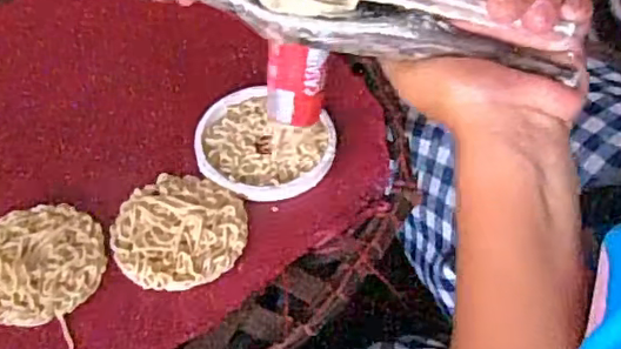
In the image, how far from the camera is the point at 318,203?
0.404 metres

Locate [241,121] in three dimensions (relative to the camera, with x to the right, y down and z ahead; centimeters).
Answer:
(-4.7, -3.5, 43.8)

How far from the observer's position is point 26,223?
1.238 feet

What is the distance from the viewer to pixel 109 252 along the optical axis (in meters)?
0.375

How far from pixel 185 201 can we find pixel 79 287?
7.7 centimetres

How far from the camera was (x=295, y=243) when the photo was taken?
1.261 ft

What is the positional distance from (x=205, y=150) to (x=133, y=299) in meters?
0.105

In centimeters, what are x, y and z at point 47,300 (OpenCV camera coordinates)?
(-14.3, 6.8, 35.0)

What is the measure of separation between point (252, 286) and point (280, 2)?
6.11 inches

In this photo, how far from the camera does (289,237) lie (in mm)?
387

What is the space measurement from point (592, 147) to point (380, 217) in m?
0.171

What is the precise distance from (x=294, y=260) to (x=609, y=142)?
0.238 meters

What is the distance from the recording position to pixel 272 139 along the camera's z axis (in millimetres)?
427

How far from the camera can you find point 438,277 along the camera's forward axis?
508mm

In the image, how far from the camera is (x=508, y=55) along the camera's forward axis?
1.087 ft

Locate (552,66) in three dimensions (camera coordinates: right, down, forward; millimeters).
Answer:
(116, -52, 327)

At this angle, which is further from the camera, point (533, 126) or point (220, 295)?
point (220, 295)

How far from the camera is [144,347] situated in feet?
1.140

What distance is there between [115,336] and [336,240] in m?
0.134
